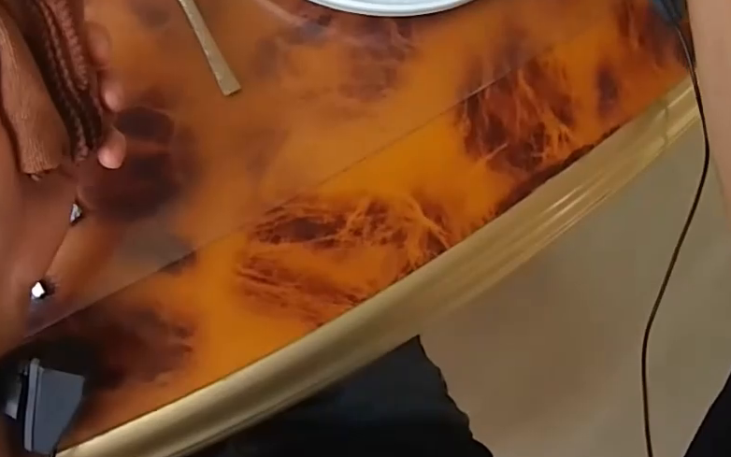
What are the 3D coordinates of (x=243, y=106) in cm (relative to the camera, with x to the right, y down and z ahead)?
(-6.8, -6.8, 31.1)

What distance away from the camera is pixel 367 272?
1.040 ft

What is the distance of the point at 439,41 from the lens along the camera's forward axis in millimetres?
332

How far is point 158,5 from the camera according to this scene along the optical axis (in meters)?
0.304

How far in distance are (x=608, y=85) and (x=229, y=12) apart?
24.7 cm

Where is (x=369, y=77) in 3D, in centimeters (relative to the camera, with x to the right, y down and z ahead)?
(0.3, -8.7, 32.4)

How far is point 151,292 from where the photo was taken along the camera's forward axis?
297 millimetres

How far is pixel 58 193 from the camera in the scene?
0.241 meters

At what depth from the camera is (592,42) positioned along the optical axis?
349 mm

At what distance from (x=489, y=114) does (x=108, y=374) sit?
0.264 meters

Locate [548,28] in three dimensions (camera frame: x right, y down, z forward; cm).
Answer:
(12.1, -12.4, 34.3)

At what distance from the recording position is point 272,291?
0.310m

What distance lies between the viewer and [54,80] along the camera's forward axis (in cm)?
20.3

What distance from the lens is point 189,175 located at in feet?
0.999
